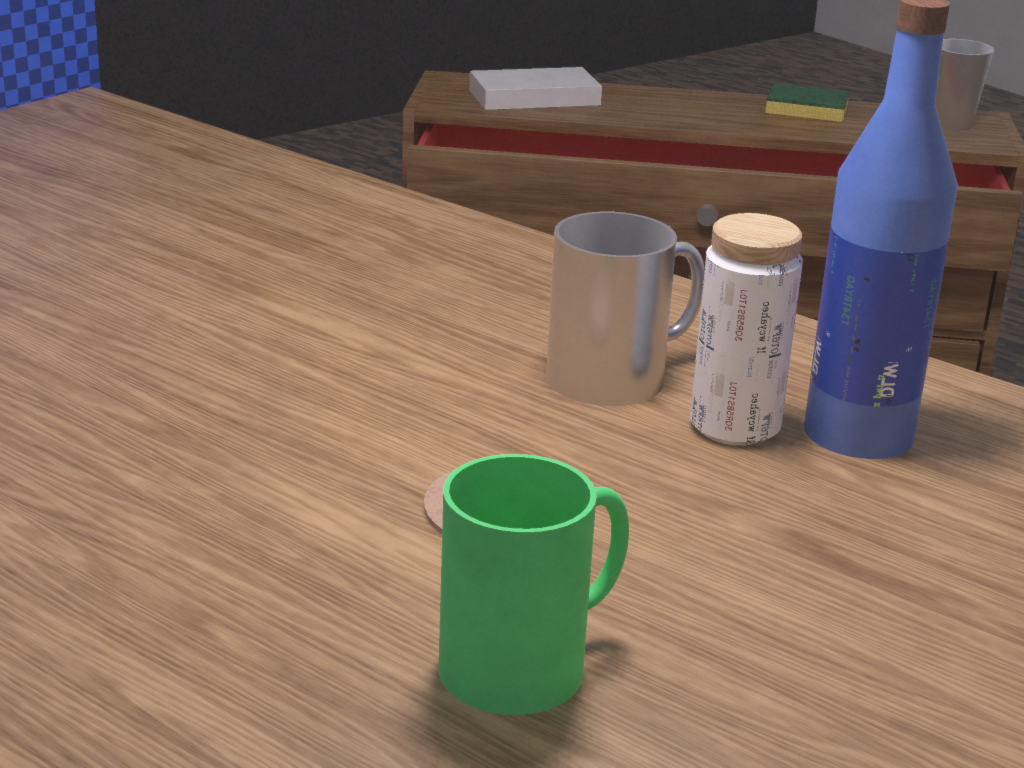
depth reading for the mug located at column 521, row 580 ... 0.83 m
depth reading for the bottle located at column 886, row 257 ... 1.07 m
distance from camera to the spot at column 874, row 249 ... 1.07 m
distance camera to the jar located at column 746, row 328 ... 1.10 m
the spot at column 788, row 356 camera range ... 1.13 m
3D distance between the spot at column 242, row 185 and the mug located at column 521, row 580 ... 0.81 m
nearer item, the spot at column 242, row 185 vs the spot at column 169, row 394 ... the spot at column 169, row 394
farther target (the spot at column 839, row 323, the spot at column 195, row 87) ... the spot at column 195, row 87
